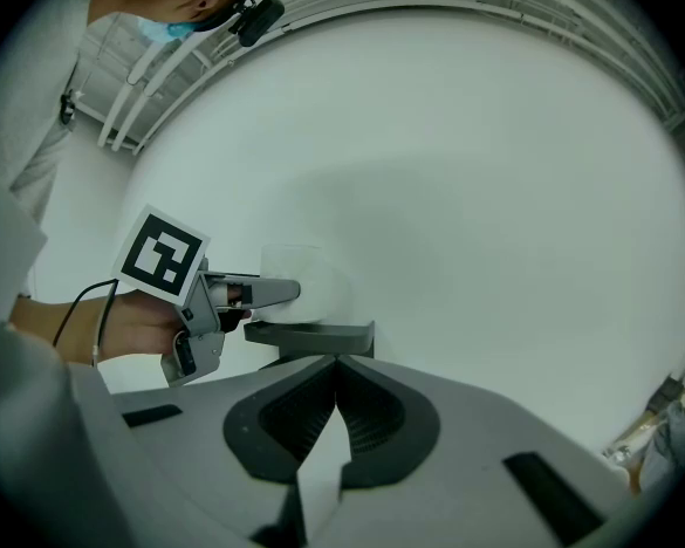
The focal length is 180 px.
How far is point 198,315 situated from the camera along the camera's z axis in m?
0.128

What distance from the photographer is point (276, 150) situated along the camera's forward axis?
13.65 inches

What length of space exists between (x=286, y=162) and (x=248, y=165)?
0.398 ft

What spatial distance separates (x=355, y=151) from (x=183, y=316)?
362mm

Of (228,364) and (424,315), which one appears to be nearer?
(424,315)

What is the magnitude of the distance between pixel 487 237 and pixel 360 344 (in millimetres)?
248

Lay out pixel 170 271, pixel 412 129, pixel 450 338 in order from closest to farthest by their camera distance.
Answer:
pixel 170 271 < pixel 450 338 < pixel 412 129

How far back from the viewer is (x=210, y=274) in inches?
5.58

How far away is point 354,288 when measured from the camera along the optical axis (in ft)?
0.888

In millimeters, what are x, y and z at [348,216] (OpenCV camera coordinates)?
(10, -96, 285)

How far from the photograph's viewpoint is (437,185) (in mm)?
253

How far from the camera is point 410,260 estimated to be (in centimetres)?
25.5

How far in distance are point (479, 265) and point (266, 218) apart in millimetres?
385

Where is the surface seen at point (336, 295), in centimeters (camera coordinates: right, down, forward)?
(-0.9, 3.4, 27.6)

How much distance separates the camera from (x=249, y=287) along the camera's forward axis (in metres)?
0.181

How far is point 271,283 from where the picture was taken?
0.636 feet

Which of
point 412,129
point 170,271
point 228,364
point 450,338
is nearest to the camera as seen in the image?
point 170,271

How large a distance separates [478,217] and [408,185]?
124mm

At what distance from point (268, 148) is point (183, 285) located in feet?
1.328

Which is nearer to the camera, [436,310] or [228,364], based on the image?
[436,310]

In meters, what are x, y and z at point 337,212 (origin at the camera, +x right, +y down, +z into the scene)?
(-0.007, -0.105, 0.290)

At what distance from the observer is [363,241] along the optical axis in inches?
10.79

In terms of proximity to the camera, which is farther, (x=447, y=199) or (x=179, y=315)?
(x=447, y=199)
